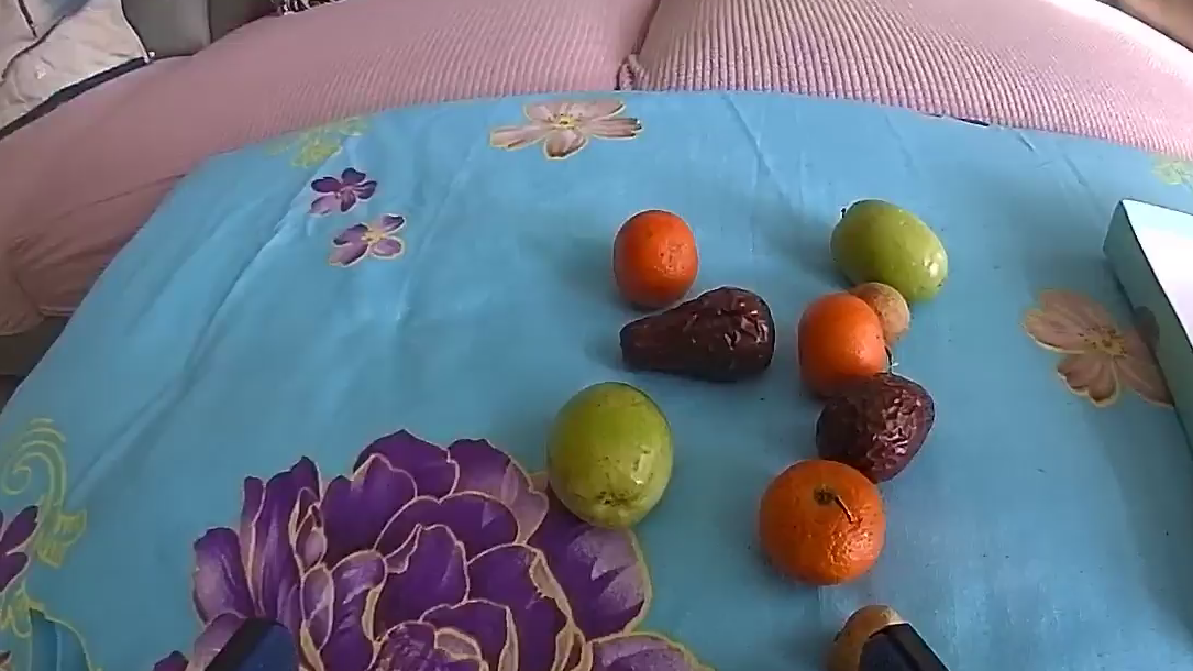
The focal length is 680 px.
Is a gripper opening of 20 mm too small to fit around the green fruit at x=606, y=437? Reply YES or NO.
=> YES
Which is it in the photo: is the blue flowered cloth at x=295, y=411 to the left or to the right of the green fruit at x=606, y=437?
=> Left
